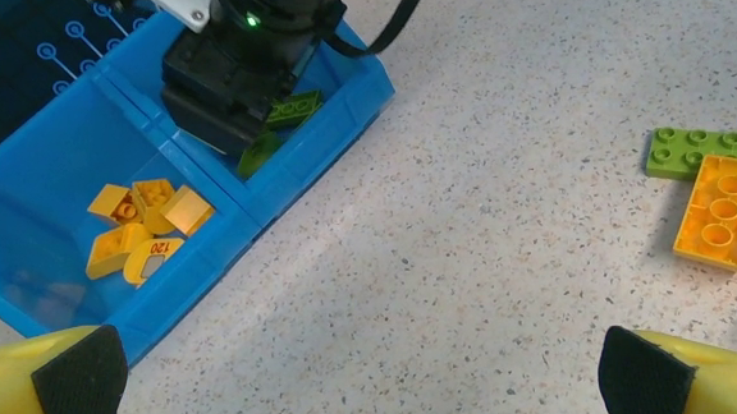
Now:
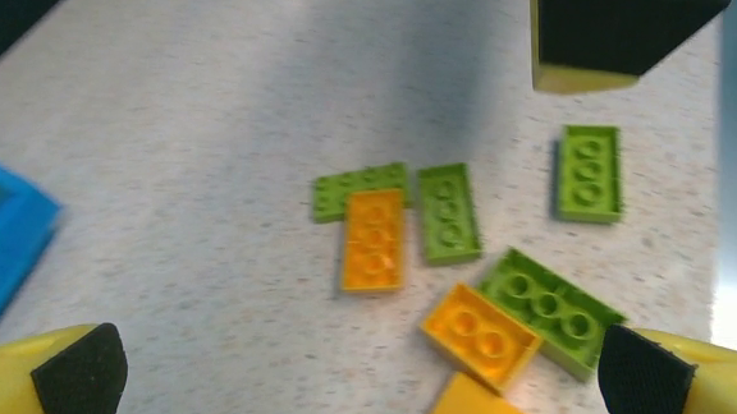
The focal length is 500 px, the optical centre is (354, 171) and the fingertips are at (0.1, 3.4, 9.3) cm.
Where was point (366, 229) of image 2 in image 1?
[716, 197]
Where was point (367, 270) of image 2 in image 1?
[706, 239]
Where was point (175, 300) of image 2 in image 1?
[478, 202]
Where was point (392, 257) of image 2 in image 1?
out of view
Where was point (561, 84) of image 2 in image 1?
out of view
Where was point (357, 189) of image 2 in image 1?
[711, 152]
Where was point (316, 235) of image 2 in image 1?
[642, 186]
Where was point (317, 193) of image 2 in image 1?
[656, 144]
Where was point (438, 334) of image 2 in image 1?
out of view
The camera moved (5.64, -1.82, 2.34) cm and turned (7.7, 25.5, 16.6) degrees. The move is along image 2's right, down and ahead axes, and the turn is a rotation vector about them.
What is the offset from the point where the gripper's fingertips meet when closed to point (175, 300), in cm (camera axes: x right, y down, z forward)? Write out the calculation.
Same point in image 1: (478, 202)
Lens distortion: small
Without the rotation = (478, 202) rotated by (-7.7, -25.5, -16.6) degrees = (268, 265)
Parallax in x = 268 - 175 = 93 px
Pixels from centre = 268 - 354 = -86 px
Depth = (focal length * move right - pixels from centre * move ahead) / parallax = (500 * 5.64 - (-86) * 2.34) / 93 = (2820 - (-201.24)) / 93 = 3021.24 / 93 = 32.5 cm
Right of the camera = (x - centre x) * depth / focal length = (175 - 354) * 32.5 / 500 = -11.6 cm
Down from the camera = (y - centre y) * depth / focal length = (300 - 171) * 32.5 / 500 = 8.4 cm
From the fingertips = (right, down, depth) - fingertips = (-11.6, 8.4, 32.5) - (0.1, 3.4, 9.3) = (-11.7, 5.0, 23.2) cm
Between the fingers? no
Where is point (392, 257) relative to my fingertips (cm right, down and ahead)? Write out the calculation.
Same point in image 1: out of view, so can't triangulate
Depth: about 27.9 cm
Right of the camera = (x - centre x) * depth / focal length = (392 - 354) * 27.9 / 500 = 2.1 cm
Down from the camera = (y - centre y) * depth / focal length = (257 - 171) * 27.9 / 500 = 4.8 cm
From the fingertips = (right, down, depth) - fingertips = (2.1, 4.8, 27.9) - (0.1, 3.4, 9.3) = (2.0, 1.4, 18.6) cm
Between the fingers? no
